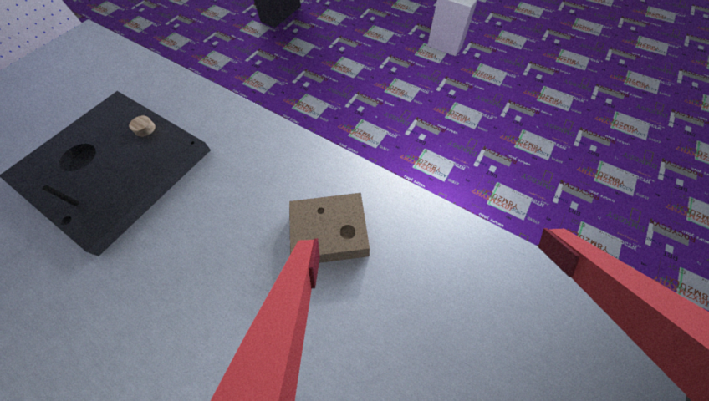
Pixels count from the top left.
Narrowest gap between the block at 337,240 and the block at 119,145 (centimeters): 18
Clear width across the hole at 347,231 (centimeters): 2
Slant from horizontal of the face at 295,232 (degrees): 0
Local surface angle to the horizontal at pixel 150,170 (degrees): 0
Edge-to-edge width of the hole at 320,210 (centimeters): 1
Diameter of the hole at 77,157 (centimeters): 5
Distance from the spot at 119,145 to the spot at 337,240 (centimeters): 38
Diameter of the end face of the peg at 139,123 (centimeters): 3
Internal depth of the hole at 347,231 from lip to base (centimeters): 1
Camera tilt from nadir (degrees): 27
